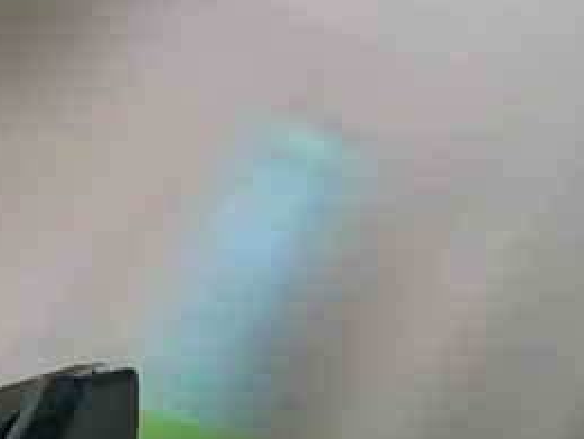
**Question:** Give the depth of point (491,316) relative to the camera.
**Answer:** 0.182 m

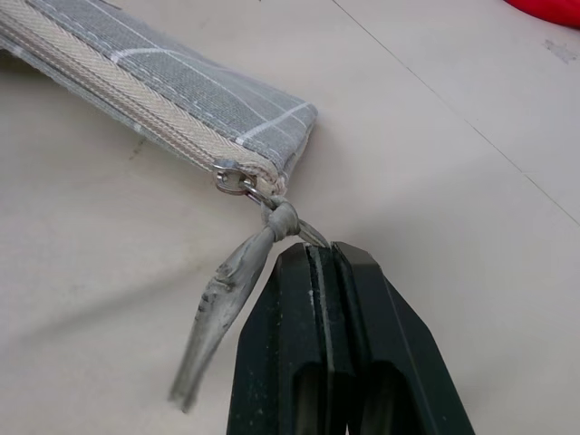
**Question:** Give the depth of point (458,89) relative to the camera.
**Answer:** 0.255 m

